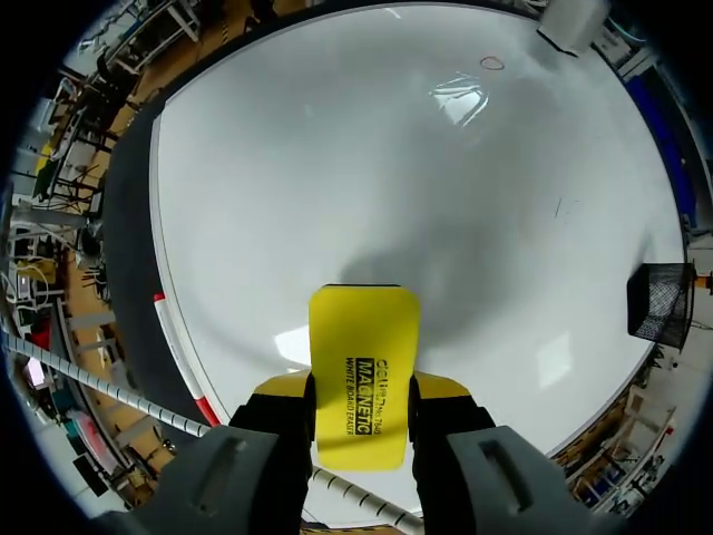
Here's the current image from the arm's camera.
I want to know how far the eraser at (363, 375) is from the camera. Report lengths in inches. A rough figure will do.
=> About 4in from the camera.
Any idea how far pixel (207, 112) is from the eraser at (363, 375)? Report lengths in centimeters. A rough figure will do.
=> About 27cm, straight-line.
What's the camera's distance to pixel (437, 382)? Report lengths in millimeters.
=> Around 87mm.
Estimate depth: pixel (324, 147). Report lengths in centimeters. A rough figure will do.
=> About 15cm.
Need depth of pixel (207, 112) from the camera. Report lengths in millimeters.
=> About 157mm.
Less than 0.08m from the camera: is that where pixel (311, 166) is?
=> No.
